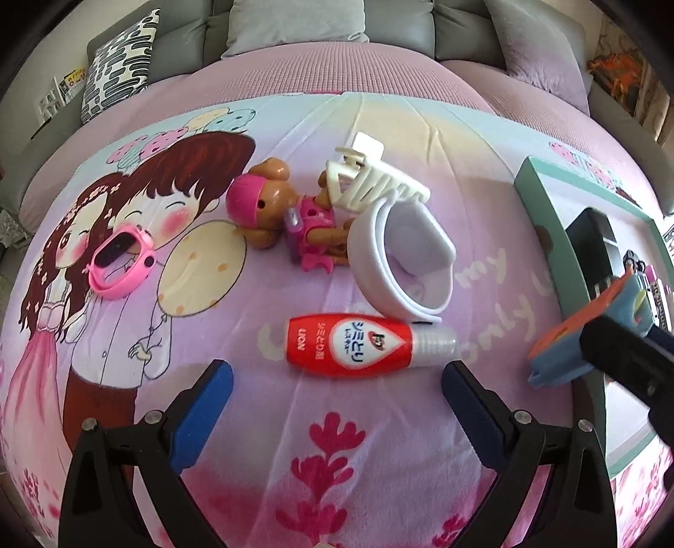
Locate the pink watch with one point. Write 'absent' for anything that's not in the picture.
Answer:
(120, 266)
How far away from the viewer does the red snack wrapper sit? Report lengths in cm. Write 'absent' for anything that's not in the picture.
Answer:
absent
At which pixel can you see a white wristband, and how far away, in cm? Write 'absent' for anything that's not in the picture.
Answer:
(400, 261), 13.3 centimetres
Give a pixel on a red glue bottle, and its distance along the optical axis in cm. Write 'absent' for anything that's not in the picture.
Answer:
(354, 346), 10.0 centimetres
